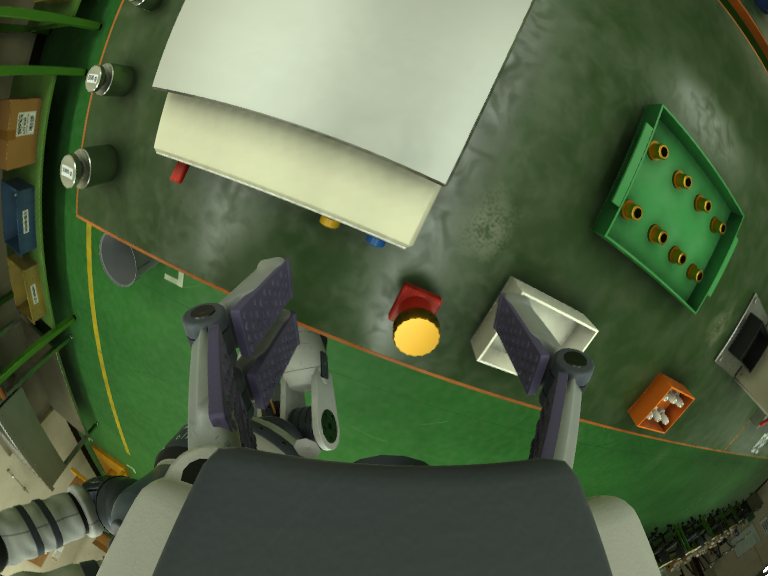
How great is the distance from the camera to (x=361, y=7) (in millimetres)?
155

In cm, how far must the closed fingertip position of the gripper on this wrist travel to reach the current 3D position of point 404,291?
19.0

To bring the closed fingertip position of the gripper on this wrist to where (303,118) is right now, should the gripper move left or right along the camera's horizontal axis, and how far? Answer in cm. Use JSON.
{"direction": "left", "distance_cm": 6.0}

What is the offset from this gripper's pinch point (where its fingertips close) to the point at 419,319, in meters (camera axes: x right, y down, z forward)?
(0.026, 0.015, 0.145)

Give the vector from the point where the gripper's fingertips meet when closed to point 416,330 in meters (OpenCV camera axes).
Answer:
(0.024, 0.025, 0.149)

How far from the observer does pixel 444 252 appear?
31.7 centimetres

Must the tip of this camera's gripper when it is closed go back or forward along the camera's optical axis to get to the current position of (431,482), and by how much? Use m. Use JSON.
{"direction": "back", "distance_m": 0.113}

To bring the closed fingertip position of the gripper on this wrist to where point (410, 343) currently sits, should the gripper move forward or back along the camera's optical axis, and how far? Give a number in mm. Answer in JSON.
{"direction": "forward", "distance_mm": 156}

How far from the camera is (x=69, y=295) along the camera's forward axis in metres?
1.357

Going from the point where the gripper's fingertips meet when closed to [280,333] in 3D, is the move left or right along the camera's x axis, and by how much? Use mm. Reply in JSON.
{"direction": "left", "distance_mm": 48}

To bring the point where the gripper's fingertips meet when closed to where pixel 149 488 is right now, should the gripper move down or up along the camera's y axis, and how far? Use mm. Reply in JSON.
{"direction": "down", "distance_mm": 18}

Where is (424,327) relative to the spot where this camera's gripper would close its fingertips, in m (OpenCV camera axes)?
(0.031, 0.022, 0.148)

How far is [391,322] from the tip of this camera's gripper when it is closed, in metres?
0.223

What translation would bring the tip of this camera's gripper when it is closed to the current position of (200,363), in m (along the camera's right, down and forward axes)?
(-0.049, 0.005, -0.065)

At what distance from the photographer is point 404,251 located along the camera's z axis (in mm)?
319

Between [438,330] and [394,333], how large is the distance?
4.0 cm

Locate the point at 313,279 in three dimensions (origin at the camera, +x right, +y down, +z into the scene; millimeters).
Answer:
(-76, -9, 337)

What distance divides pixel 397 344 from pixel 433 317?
0.136 ft

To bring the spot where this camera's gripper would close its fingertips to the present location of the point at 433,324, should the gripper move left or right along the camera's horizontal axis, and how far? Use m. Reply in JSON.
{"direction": "right", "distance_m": 0.039}

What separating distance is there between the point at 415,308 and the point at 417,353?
0.043 metres
